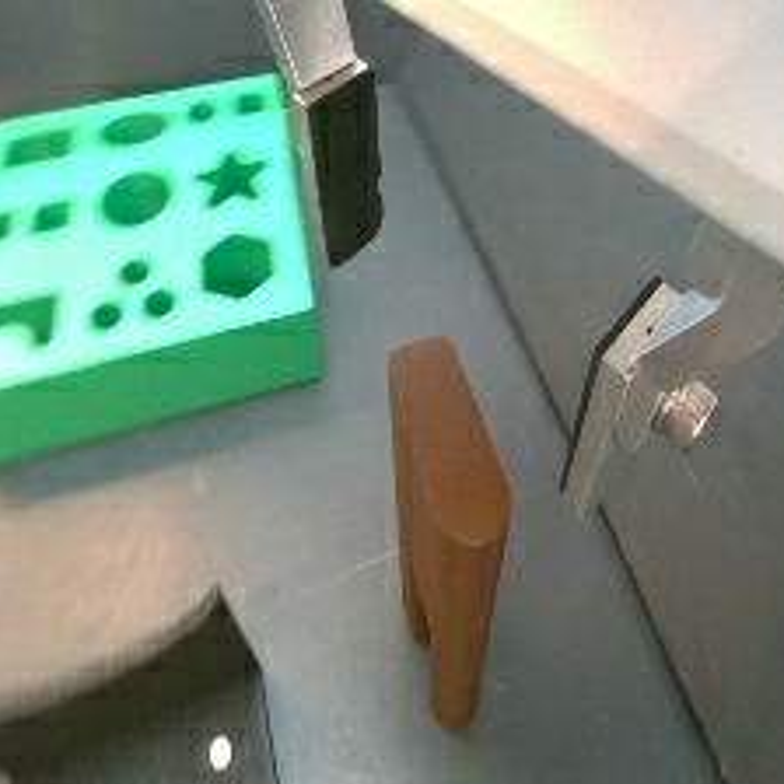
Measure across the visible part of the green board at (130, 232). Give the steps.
Physical size: about 23.0 cm
Edges: (110, 104), (161, 418)
Size in pixels = sqrt((161 - 110)^2 + (418 - 104)^2) = 318 px
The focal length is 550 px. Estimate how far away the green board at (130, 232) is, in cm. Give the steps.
Distance from the camera = focal length * physical size / size in pixels = 550 * 23.0 / 318 = 39.8 cm
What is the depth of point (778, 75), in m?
0.064
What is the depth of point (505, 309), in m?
0.412
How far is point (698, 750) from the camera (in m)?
0.273
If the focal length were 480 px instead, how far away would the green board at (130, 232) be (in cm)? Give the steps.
Distance from the camera = focal length * physical size / size in pixels = 480 * 23.0 / 318 = 34.7 cm
